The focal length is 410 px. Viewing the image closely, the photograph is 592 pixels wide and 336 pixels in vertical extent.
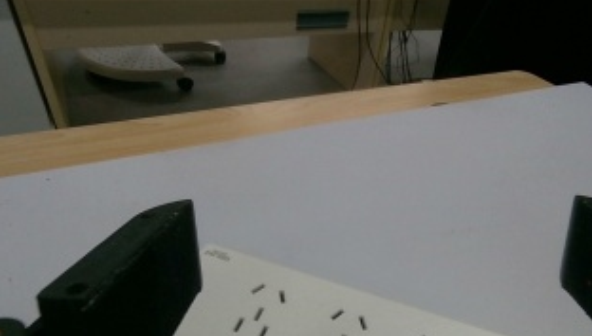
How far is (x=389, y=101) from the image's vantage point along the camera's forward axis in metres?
0.516

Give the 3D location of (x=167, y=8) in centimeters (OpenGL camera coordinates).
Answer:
(-39.5, 49.7, -136.5)

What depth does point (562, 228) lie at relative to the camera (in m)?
0.309

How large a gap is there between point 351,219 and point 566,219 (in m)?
0.184

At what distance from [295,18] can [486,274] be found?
1.436m

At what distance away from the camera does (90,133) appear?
0.409 metres

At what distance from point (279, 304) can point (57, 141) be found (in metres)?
0.291

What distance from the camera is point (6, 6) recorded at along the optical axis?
46.00 inches

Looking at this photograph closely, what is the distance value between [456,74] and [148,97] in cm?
124.4

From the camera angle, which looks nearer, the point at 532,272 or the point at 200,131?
the point at 532,272

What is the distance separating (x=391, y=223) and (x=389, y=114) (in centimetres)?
17.9

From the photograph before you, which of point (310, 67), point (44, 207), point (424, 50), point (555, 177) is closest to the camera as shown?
point (44, 207)

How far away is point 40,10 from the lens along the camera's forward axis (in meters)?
1.232

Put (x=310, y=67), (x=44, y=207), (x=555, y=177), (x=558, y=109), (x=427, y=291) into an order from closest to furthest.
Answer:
(x=427, y=291), (x=44, y=207), (x=555, y=177), (x=558, y=109), (x=310, y=67)

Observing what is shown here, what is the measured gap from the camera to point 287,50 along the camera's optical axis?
2.417m

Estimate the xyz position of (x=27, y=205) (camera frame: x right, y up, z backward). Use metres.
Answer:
(-0.181, -0.026, -0.296)

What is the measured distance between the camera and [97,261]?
0.242 ft

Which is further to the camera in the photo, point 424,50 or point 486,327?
point 424,50

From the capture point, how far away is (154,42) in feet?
4.606

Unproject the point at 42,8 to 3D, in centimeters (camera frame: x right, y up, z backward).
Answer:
(-69.0, 43.6, -123.1)

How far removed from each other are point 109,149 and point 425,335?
318 mm

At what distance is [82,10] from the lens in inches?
50.17

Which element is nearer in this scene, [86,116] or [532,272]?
[532,272]
